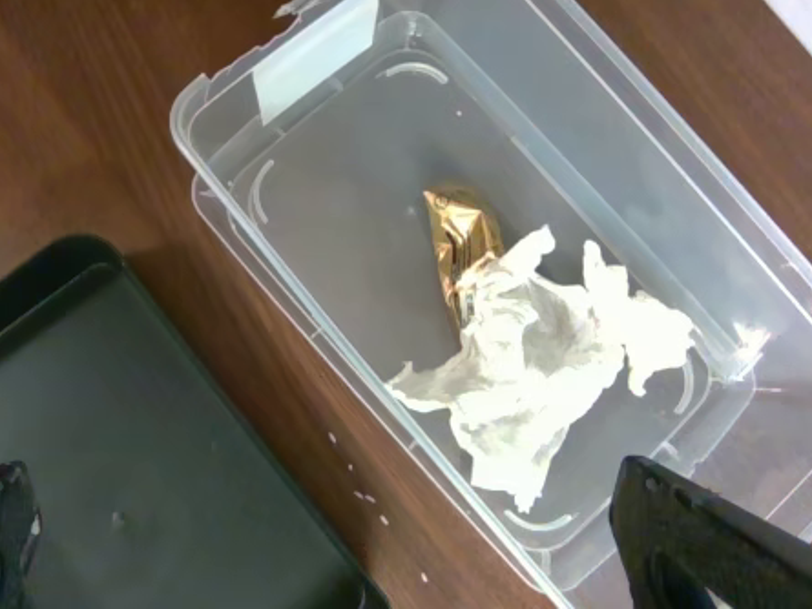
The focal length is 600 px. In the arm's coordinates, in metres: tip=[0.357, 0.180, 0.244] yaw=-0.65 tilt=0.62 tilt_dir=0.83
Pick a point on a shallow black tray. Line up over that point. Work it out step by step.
Shallow black tray: pixel (55, 380)
Going straight down, the gripper lands at: (297, 407)
Gap right in the picture: about -0.139 m
Gap up in the picture: about 0.014 m
Picture right, in the arm's axes = (cos(yaw), sin(yaw)) = (cos(-0.65), sin(-0.65)) = (0.796, -0.605)
Picture up, in the arm's axes = (-sin(yaw), cos(yaw)) = (0.605, 0.796)
Move = gap right * picture right + gap up * picture up = -0.139 * (0.796, -0.605) + 0.014 * (0.605, 0.796) = (-0.102, 0.095) m
Target = tip + move = (0.357, 0.180) + (-0.102, 0.095) = (0.255, 0.275) m
Distance to move = sqrt((-0.102)^2 + 0.095^2) = 0.139 m
Already lined up (within 0.02 m)? 0.139 >= 0.02, so no
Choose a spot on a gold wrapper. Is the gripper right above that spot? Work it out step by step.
Gold wrapper: pixel (464, 227)
Going straight down, the gripper lands at: (297, 407)
Gap right in the picture: about 0.090 m
Gap up in the picture: about 0.102 m
Picture right, in the arm's axes = (cos(yaw), sin(yaw)) = (cos(-0.65), sin(-0.65)) = (0.796, -0.605)
Picture up, in the arm's axes = (-sin(yaw), cos(yaw)) = (0.605, 0.796)
Move = gap right * picture right + gap up * picture up = 0.090 * (0.796, -0.605) + 0.102 * (0.605, 0.796) = (0.133, 0.027) m
Target = tip + move = (0.357, 0.180) + (0.133, 0.027) = (0.490, 0.207) m
Distance to move = sqrt(0.133^2 + 0.027^2) = 0.136 m
Lined up (within 0.02 m)? 0.136 >= 0.02, so no
